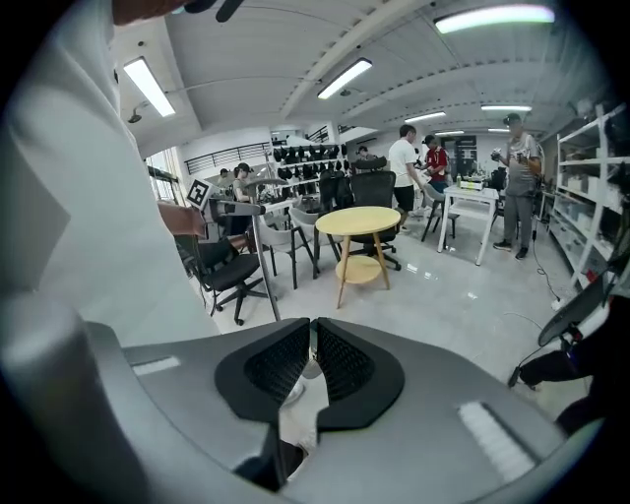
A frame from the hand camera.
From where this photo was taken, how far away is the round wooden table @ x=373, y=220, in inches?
Approx. 35.2in

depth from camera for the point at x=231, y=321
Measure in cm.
Approx. 120.1cm

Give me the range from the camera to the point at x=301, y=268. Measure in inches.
Approx. 72.4in

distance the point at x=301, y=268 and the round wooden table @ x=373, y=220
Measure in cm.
Approx. 117.1cm

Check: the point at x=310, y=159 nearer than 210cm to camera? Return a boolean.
False

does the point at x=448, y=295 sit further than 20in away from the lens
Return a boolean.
True

